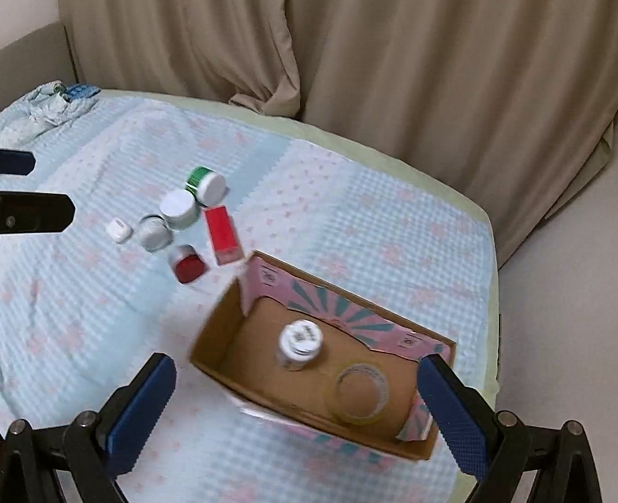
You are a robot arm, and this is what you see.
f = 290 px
Please give distance of the surface at (x=190, y=373) from the surface at (x=324, y=296). Use a full sentence. Taking depth into account, the surface at (x=190, y=373) and the surface at (x=324, y=296) are 220 millimetres apart.
How do the surface at (x=344, y=309) and the surface at (x=442, y=327) compare, which is closer to the camera? Use a full sentence. In the depth comparison of the surface at (x=344, y=309) and the surface at (x=442, y=327), the closer one is the surface at (x=344, y=309).
Estimate how far from the lens the surface at (x=190, y=373) is. Use a full sentence. Relative to the camera, the surface at (x=190, y=373) sits at a depth of 356 millimetres.
Which one's further back, the surface at (x=394, y=127) or the surface at (x=324, y=296)? Use a full sentence. Seen from the camera, of the surface at (x=394, y=127) and the surface at (x=324, y=296) the further one is the surface at (x=394, y=127).
